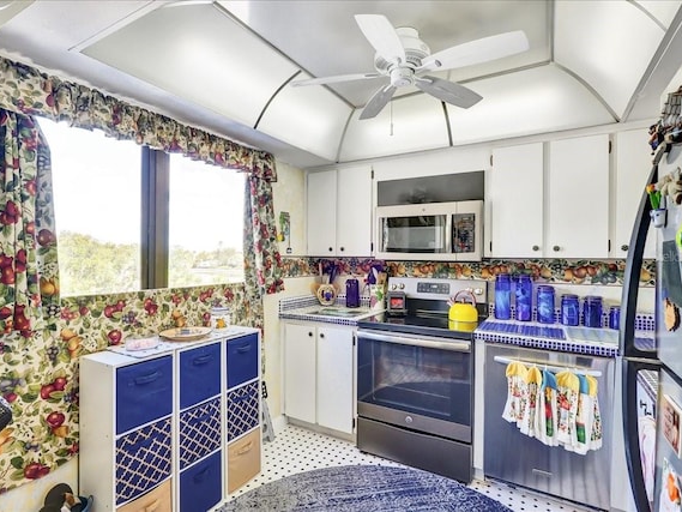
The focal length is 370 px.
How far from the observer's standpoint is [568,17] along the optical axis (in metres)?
1.81

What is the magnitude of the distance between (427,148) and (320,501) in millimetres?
2377

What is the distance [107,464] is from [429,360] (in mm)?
1897

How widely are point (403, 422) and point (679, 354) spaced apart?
6.65ft

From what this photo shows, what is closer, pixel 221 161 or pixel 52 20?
pixel 52 20

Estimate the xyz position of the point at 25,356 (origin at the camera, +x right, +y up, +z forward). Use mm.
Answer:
(-1437, -459, 1639)

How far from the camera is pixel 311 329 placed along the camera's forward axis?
303cm

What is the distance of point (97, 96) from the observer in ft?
5.98

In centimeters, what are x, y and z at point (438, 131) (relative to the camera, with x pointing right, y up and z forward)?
(72, 92, 277)

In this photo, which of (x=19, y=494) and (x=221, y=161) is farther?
(x=221, y=161)

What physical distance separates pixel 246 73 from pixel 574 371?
2503 millimetres

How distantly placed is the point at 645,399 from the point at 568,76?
2044 mm

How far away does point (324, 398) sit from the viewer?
117 inches

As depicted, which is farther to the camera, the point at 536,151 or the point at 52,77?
the point at 536,151

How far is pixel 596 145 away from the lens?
2354mm

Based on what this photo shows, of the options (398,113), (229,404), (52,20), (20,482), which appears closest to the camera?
(52,20)

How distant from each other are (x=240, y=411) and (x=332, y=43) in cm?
229

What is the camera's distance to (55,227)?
1.70 meters

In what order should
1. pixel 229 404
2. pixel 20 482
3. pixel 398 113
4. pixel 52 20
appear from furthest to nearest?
1. pixel 398 113
2. pixel 229 404
3. pixel 20 482
4. pixel 52 20

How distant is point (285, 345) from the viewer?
10.4 ft

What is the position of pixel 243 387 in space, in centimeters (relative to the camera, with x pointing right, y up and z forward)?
(-64, -86, 240)

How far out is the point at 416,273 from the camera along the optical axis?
322 centimetres

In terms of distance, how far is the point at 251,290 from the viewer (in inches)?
112
